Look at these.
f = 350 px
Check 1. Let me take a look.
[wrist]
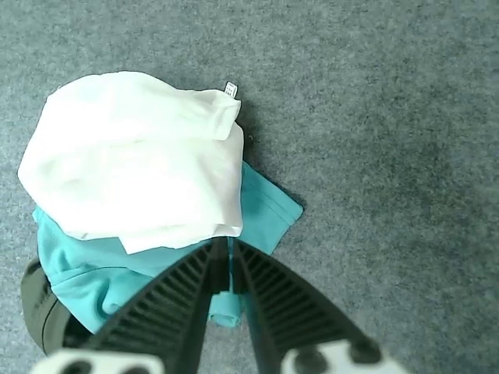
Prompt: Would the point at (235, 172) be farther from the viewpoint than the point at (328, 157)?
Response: No

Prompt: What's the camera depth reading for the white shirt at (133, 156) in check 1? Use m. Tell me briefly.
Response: 0.228m or so.

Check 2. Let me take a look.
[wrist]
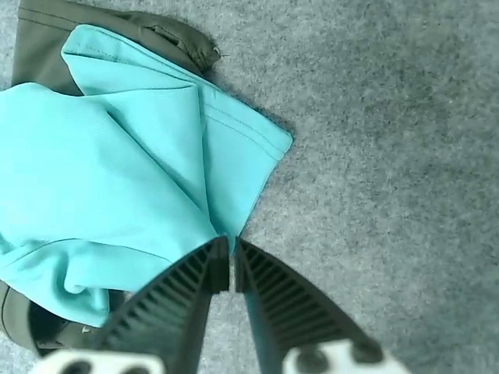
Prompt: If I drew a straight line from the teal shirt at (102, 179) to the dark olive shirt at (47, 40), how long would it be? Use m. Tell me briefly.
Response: Just about 0.095m.

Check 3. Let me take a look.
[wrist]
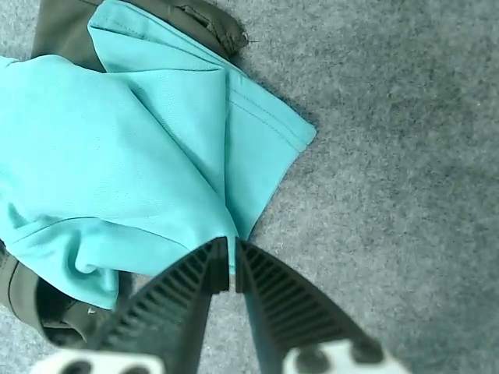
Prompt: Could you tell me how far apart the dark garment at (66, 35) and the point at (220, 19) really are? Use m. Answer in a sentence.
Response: That's roughly 0.088m.

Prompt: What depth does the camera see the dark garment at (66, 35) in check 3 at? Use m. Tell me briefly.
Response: 0.203m or so.

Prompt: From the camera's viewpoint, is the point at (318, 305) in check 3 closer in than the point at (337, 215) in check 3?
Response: Yes

